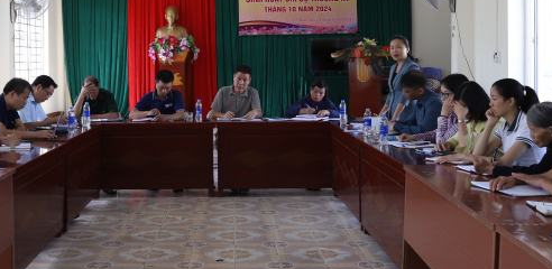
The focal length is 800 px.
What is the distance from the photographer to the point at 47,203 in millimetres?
4761

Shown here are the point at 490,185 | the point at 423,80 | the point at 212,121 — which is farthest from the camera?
the point at 212,121

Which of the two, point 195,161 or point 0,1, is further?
point 0,1

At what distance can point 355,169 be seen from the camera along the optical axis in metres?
5.76

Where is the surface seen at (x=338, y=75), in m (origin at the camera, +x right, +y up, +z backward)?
(0.87, 0.83, -11.54)

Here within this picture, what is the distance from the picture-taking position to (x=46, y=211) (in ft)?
15.5

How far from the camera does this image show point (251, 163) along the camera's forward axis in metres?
6.91

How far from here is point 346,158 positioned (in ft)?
20.1

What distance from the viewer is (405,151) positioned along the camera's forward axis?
483cm

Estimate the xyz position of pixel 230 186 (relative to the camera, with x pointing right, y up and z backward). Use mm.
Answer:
(-396, -452, -6913)

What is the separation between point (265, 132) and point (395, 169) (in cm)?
257

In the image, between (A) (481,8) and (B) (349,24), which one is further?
(B) (349,24)

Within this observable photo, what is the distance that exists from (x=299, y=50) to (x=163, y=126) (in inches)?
198

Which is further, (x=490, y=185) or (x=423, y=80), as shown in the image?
(x=423, y=80)

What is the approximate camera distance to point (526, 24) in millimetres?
7370

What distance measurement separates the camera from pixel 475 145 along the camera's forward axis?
14.9ft

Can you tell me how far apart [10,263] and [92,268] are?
67cm

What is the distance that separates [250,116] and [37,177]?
2.92m

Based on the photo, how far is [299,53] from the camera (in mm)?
11546

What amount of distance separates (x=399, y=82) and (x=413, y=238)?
2.86 m

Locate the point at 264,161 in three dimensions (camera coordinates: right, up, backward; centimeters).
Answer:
(-11, -24, -692)

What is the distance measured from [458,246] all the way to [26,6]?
7041 millimetres

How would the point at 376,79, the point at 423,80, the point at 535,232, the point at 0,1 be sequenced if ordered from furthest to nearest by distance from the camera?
the point at 376,79 > the point at 0,1 > the point at 423,80 > the point at 535,232
